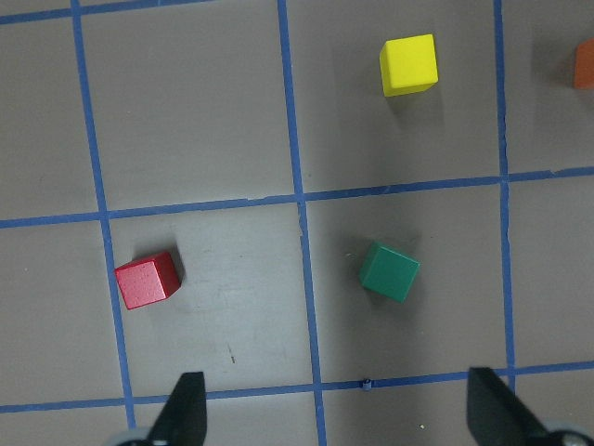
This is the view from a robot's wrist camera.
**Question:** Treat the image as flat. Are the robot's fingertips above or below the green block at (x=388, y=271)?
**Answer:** below

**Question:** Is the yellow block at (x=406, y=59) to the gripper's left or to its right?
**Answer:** right

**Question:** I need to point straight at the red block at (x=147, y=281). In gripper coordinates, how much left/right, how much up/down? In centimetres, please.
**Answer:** 18.4 centimetres to the left, then 4.1 centimetres down

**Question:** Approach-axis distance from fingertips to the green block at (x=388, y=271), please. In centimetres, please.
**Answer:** 30.7 centimetres

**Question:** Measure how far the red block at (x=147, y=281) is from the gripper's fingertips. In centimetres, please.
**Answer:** 36.6 centimetres

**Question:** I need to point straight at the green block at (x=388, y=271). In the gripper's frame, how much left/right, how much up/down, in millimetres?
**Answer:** 82 millimetres to the right, then 28 millimetres down

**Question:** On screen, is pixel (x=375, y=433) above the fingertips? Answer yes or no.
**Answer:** no

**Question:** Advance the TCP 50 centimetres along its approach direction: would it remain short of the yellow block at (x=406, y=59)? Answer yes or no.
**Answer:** no

